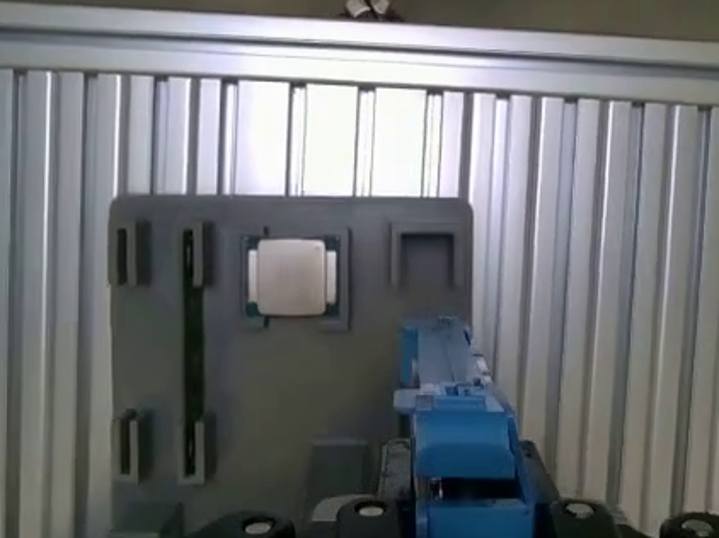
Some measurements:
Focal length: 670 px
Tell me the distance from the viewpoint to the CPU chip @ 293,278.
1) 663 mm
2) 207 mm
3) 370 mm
3
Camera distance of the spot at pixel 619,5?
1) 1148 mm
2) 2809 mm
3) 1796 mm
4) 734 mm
1
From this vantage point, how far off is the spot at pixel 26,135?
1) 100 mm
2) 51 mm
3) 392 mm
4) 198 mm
3
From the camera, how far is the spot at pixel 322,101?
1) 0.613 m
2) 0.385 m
2
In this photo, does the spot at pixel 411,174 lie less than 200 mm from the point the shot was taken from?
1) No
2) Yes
1
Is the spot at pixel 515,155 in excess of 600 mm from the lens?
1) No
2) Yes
1
